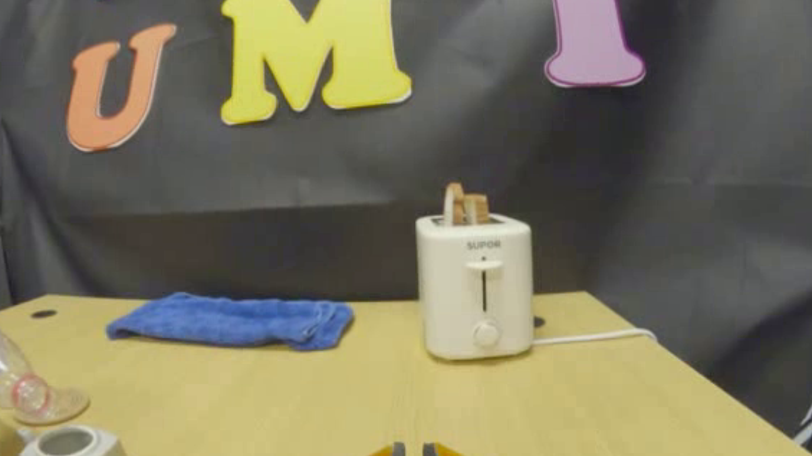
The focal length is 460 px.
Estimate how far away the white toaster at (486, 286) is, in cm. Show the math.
Physical size ≈ 12.6 cm
Opposite edges: (420, 288), (532, 285)
Apparent size = sqrt((532 - 420)^2 + (288 - 285)^2) = 112 px
Depth = focal length * physical size / apparent size = 460 * 12.6 / 112 = 51.8 cm
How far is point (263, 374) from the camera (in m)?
0.483
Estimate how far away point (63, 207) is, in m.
0.836
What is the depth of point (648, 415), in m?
0.340
